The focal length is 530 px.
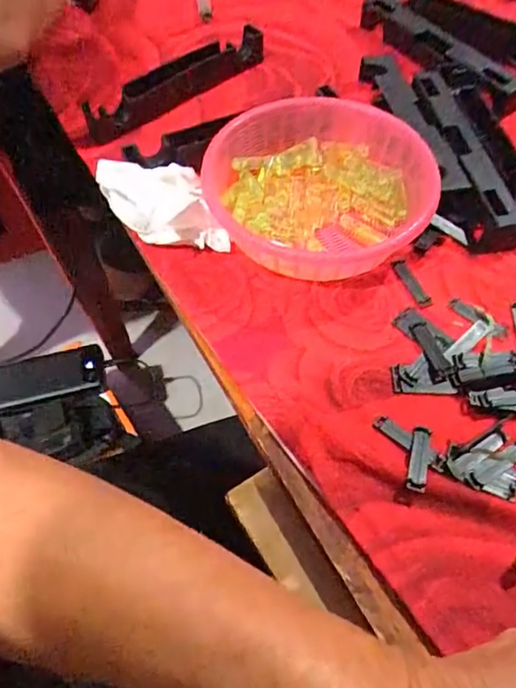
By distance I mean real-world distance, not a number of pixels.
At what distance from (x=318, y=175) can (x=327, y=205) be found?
0.103 feet

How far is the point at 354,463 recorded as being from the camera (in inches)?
12.71

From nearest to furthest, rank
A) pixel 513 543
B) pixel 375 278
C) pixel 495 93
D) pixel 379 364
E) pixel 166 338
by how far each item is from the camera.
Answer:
pixel 513 543, pixel 379 364, pixel 375 278, pixel 495 93, pixel 166 338

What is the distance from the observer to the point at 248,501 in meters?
0.33

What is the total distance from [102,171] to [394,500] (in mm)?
286

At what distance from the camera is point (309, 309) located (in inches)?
14.98

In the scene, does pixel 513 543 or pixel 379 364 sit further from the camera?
pixel 379 364

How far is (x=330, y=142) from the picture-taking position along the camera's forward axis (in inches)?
17.61

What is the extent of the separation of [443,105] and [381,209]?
130mm

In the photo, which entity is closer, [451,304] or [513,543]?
[513,543]

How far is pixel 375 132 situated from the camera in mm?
433

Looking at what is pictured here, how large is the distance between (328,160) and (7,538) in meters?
0.37

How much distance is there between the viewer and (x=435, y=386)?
0.35 metres

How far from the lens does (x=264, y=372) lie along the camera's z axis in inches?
13.91

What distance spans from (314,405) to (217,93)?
35.2 centimetres

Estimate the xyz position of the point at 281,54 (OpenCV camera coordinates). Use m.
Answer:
(0.024, -0.295, 0.541)

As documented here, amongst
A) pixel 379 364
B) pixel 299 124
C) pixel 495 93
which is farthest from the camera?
pixel 495 93

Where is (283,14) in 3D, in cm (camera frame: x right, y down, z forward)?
(3.0, -39.6, 63.9)

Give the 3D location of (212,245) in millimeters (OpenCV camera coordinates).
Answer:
(-35, -76, 407)

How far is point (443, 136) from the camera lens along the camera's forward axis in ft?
1.46

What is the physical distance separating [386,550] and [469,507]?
2.21 inches

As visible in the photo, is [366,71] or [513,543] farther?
[366,71]

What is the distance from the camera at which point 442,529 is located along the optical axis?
0.31m
